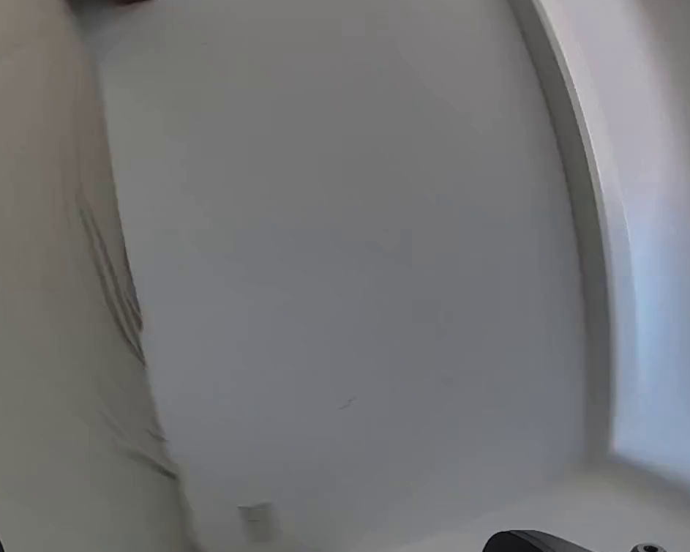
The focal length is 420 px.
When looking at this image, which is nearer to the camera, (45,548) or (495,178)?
(45,548)

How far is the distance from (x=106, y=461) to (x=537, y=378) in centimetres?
162.6

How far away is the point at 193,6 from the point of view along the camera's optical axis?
1.307 metres

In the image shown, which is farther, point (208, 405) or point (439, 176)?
point (439, 176)

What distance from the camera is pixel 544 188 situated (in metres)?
1.704

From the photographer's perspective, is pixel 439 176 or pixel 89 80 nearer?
pixel 89 80

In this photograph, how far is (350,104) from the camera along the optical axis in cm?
146.0

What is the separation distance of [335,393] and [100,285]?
2.789 feet

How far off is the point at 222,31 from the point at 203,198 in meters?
0.657

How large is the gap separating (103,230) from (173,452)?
765 mm

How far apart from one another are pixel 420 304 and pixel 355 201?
0.428 m

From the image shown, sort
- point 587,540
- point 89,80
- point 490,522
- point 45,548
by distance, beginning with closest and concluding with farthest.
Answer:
point 45,548, point 89,80, point 587,540, point 490,522

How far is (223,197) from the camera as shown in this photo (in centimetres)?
131.4

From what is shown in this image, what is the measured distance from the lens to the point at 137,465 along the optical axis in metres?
0.809

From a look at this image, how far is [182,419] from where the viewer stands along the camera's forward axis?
4.059 ft

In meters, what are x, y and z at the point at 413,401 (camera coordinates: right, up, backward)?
(0.262, -0.448, -1.474)

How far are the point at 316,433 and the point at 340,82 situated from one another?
1258 mm

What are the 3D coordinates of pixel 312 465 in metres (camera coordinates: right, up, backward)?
(-0.094, -0.662, -1.356)

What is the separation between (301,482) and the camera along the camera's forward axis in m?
1.341

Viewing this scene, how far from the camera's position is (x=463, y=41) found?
163.0 cm

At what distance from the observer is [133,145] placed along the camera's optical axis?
1.232 m

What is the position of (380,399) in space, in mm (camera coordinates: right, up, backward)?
(134, -430, -1437)

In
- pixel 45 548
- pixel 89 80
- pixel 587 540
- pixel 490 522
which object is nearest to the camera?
pixel 45 548
